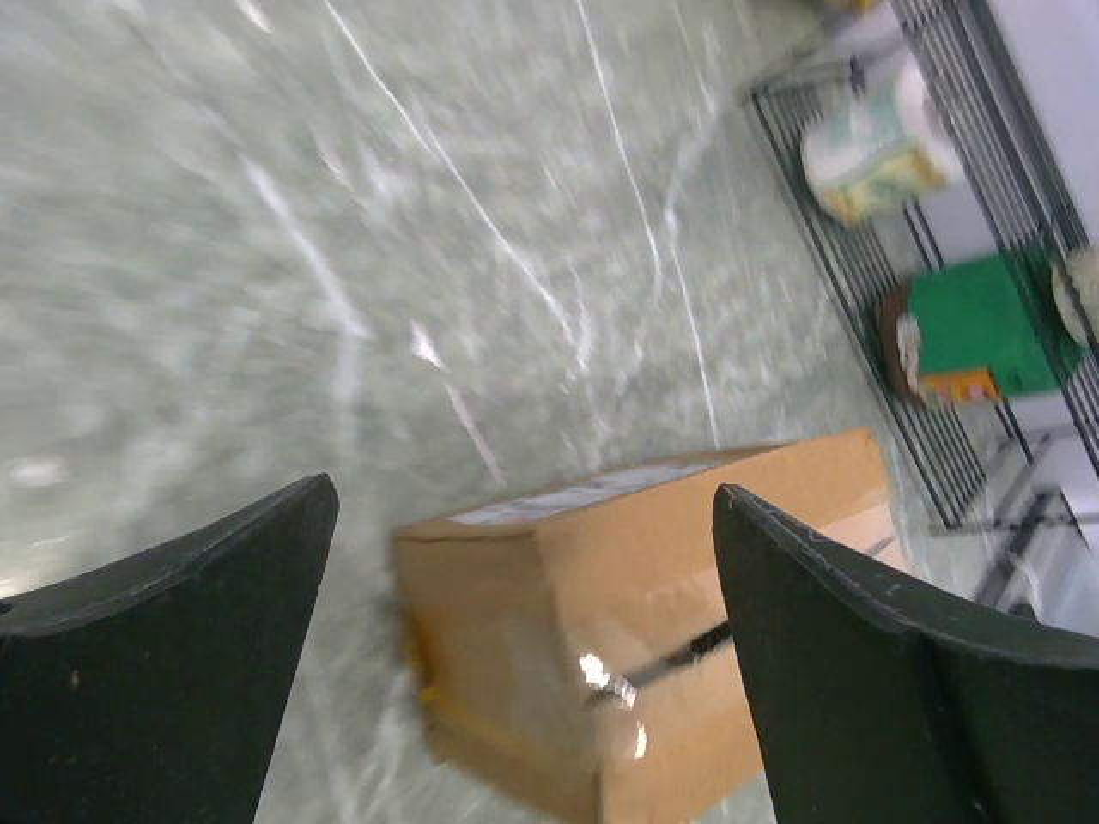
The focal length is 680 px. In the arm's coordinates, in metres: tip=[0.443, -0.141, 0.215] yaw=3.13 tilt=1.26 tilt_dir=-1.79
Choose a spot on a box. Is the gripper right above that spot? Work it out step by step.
Box: pixel (570, 648)
Where the gripper would land: (308, 567)
Error right in the image ≈ 0.050 m
Error up in the image ≈ -0.032 m
Image right, in the arm's axes = (cos(yaw), sin(yaw)) = (cos(3.13), sin(3.13)) = (-1.000, 0.012)
Image up, in the arm's axes = (-sin(yaw), cos(yaw)) = (-0.012, -1.000)
Move = error right · image right + error up · image up = 0.050 · (-1.000, 0.012) + (-0.032) · (-0.012, -1.000) = (-0.050, 0.033) m
Goal = tip + move = (0.443, -0.141) + (-0.050, 0.033) = (0.393, -0.108) m
Distance to move = √((-0.050)² + 0.033²) = 0.060 m
Lined up (within 0.02 m)? 0.060 ≥ 0.02, so no
